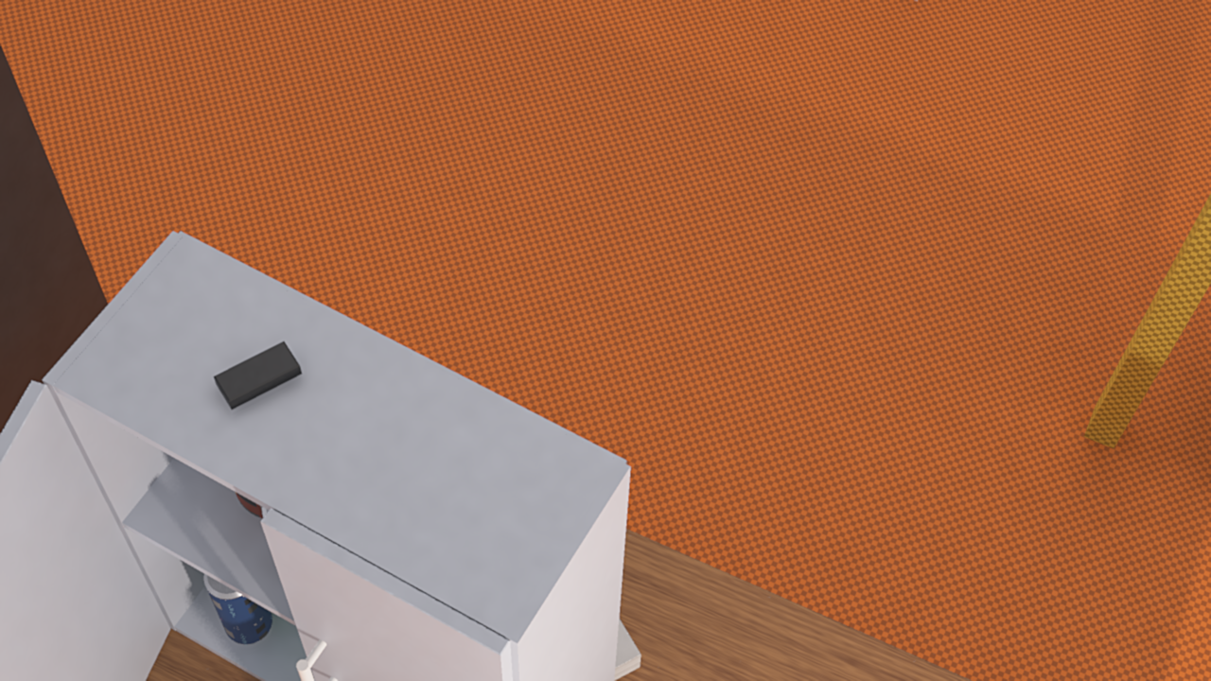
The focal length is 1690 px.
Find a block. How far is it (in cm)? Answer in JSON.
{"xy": [257, 375], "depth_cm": 141.4}
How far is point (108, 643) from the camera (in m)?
1.713
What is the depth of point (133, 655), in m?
1.791
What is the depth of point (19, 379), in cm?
201.7
